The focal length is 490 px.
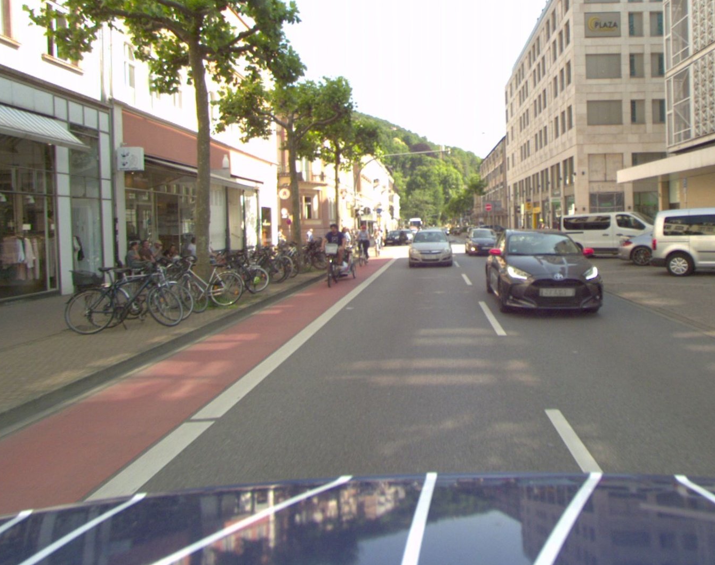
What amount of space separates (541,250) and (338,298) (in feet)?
16.4

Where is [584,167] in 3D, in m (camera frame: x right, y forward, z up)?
(21.10, 41.18, 10.52)

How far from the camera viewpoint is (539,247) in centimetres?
1010

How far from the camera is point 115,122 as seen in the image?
15688mm

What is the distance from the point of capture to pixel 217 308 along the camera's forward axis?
10763 mm

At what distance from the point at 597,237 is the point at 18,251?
18.8m

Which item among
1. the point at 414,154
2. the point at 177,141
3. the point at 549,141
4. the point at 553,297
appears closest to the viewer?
the point at 553,297

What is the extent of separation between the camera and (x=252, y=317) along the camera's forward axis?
1046 cm

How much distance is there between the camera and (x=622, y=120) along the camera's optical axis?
40214 mm

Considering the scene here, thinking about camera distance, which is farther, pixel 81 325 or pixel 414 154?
pixel 414 154

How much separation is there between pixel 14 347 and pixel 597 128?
146 feet

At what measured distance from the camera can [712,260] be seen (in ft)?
35.8

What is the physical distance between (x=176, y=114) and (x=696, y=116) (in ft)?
78.2

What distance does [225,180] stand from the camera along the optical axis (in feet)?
70.2

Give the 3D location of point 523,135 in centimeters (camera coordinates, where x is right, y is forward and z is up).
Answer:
(2427, 6558, 2127)

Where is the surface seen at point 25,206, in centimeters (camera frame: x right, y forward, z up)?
(-930, 1547, 230)

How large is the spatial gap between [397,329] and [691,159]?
18784mm

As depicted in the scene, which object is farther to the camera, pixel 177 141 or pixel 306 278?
pixel 177 141

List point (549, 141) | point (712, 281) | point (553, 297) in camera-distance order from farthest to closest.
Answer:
point (549, 141) > point (712, 281) > point (553, 297)

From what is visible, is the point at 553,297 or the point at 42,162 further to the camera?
the point at 42,162

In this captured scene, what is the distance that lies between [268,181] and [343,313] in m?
21.4

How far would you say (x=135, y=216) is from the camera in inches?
880

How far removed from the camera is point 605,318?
8090 millimetres
